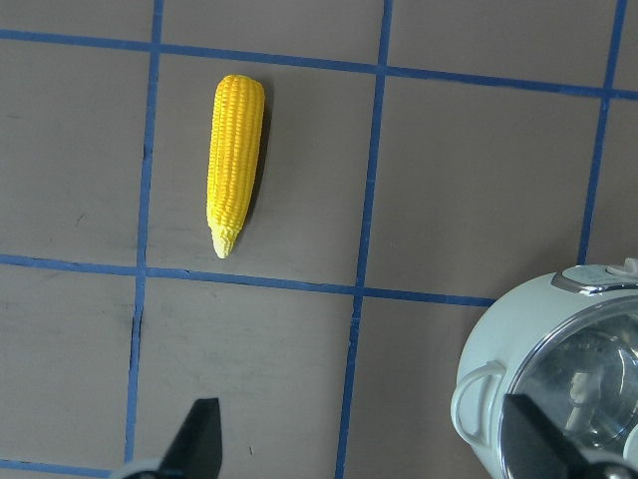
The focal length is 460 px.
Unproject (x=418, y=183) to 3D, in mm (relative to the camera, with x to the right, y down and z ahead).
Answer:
(103, -60, 500)

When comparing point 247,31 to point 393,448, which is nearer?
point 247,31

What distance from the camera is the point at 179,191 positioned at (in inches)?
19.74

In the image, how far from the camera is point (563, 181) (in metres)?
0.500

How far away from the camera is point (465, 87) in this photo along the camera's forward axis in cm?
49.1

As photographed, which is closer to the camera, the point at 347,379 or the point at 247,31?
the point at 247,31

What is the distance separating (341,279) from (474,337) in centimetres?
14.9

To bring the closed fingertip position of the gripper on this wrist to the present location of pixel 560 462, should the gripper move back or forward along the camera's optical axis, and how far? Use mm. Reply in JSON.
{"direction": "back", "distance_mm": 51}

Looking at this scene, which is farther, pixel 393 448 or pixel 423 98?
pixel 393 448

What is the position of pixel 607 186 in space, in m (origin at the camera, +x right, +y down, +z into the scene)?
(0.309, -0.057, 0.501)

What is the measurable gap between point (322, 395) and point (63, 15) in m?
0.496

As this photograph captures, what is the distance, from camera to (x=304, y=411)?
0.521m

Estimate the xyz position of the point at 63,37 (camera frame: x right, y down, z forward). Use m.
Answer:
(-0.275, -0.213, 0.485)

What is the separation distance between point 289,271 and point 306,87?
0.655ft

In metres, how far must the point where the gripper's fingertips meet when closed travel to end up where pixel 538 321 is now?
0.298

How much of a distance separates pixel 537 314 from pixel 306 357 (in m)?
0.244

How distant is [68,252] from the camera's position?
50.5cm

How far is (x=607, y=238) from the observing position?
0.505 m

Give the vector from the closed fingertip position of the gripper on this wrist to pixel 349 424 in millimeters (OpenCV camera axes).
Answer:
(18, 152, 362)

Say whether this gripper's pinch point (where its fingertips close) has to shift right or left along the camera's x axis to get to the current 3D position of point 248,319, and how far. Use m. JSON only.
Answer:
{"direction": "left", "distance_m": 0.095}

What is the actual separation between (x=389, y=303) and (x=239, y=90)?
0.897 feet

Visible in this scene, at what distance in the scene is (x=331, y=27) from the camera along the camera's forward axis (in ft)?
1.594

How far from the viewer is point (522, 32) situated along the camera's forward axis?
486 mm

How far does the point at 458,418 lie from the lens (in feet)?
1.295

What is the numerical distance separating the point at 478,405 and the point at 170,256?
1.133 feet
